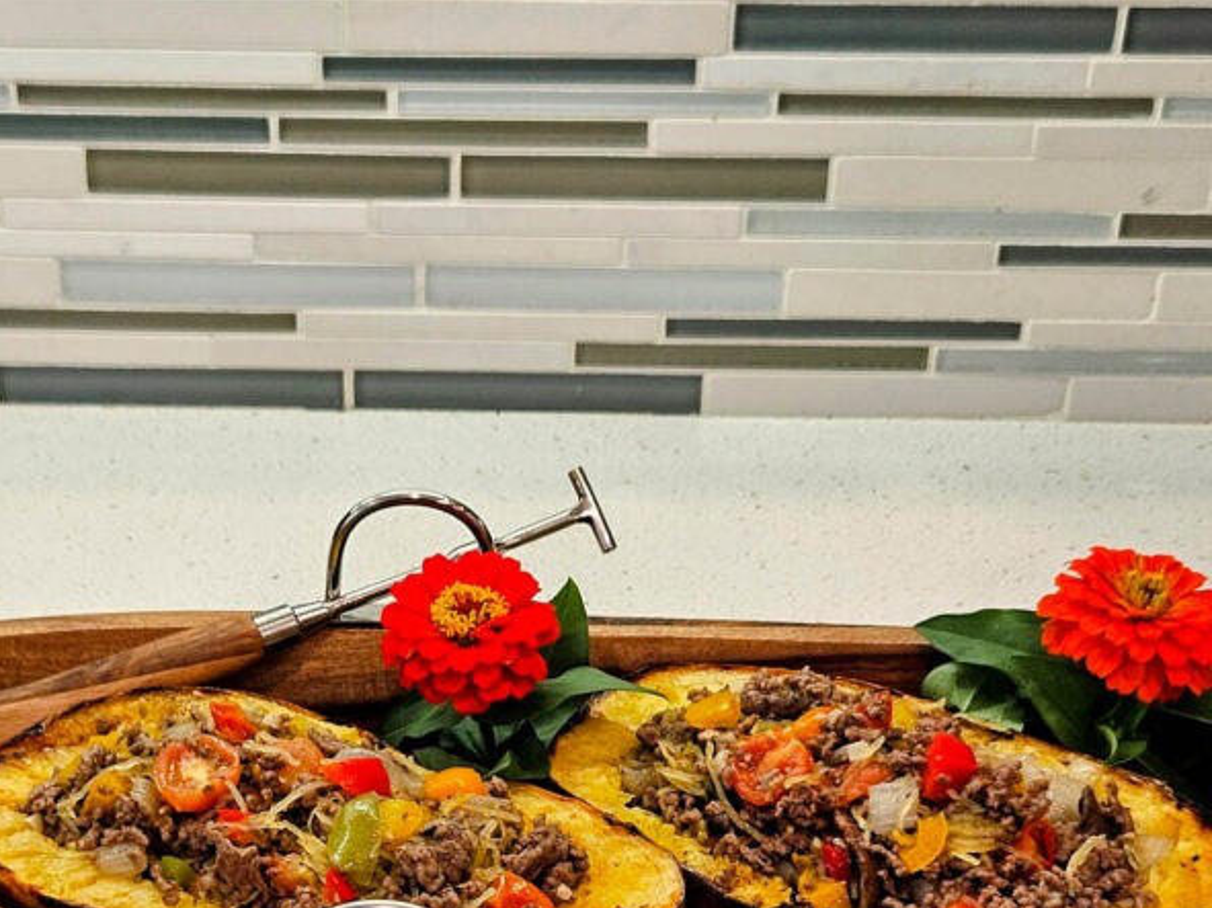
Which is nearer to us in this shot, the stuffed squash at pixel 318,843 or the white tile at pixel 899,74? the stuffed squash
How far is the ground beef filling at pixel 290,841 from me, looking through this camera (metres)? 0.767 m
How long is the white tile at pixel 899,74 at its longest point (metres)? 0.160 m
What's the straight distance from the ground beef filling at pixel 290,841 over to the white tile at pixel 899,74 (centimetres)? 52.4 cm
